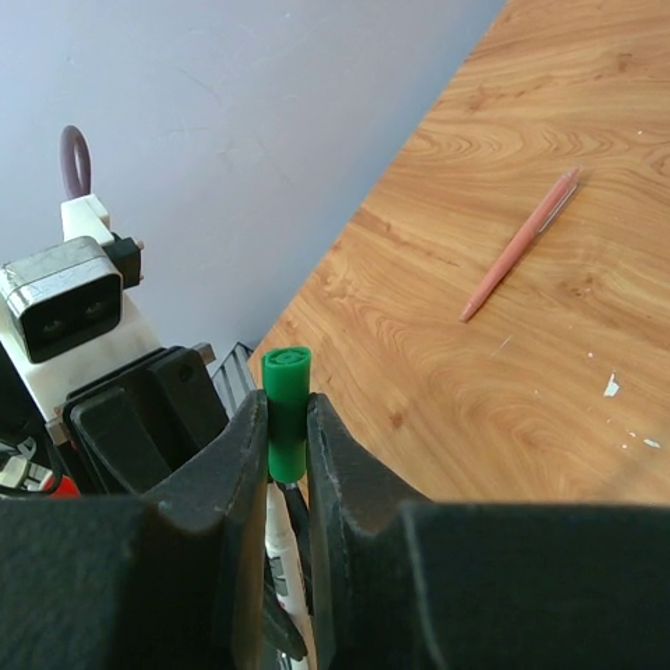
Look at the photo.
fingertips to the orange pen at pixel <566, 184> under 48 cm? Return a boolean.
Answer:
True
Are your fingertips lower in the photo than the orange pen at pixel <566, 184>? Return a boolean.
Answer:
True.
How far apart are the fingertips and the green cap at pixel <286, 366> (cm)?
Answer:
2.1 cm.
